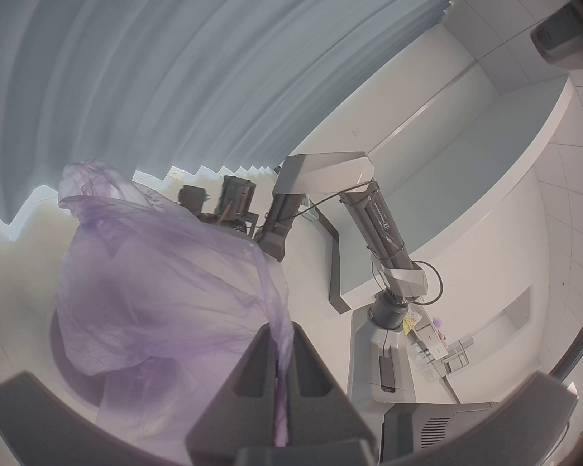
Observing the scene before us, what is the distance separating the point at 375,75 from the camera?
133.0 cm

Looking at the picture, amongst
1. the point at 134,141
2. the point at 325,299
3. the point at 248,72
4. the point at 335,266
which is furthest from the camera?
the point at 335,266

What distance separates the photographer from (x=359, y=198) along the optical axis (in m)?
0.27

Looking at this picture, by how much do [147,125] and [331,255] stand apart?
5.411 feet

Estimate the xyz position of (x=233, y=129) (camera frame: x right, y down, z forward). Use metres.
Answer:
(-0.279, -0.511, 0.809)

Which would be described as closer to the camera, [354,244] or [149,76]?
[149,76]

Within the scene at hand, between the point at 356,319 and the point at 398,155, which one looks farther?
the point at 398,155

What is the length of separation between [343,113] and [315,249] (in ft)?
4.32

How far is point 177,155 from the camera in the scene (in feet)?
2.03

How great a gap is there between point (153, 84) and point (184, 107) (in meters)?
0.16

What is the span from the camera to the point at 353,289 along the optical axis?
3.721 ft

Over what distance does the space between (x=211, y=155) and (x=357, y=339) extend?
990mm

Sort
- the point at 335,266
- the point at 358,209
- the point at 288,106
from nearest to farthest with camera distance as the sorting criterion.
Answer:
the point at 358,209
the point at 288,106
the point at 335,266

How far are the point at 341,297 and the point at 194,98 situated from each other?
1281mm

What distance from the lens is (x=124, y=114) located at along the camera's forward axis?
318mm

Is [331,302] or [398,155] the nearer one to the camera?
[331,302]

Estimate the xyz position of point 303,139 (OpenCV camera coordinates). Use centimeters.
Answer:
(12.8, -92.7, 171.3)

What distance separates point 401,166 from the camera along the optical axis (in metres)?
1.66

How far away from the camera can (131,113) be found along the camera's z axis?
329 mm

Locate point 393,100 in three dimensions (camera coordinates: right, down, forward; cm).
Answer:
(100.3, -125.0, 140.6)

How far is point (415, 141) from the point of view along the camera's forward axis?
1.52 m

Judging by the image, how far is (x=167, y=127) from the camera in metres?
0.48

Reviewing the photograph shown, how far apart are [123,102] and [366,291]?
1.42m
